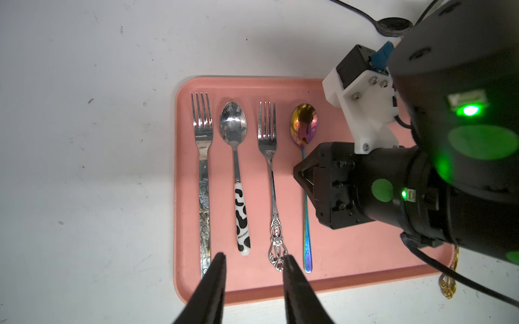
To increase the gap between the plain fork near (x=203, y=140) and the iridescent spoon near (x=303, y=123) by moving only the plain fork near (x=203, y=140), do I sweep it left or right in the image? left
Seen from the reverse side of a transparent slide of this photo, which side of the iridescent spoon near (x=303, y=123) is the plain fork near (x=203, y=140) on: left or right? right
With x increasing rightward, is the step dx from the pink tray near (x=351, y=252) to the image centre positive? no
Does a band rising from the image's bottom edge touch the plain fork near (x=203, y=140) before it touches the cow-patterned handle near (x=242, y=216)? no
